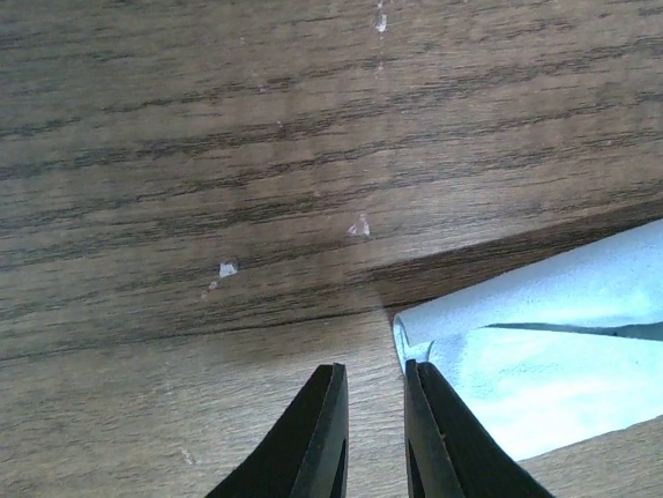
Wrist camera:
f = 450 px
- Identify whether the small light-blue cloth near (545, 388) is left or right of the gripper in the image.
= right
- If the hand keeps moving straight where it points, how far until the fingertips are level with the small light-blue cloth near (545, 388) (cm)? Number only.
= 2.5
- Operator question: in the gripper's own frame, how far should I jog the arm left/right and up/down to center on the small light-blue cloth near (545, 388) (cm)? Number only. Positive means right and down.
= [4.8, 2.5]
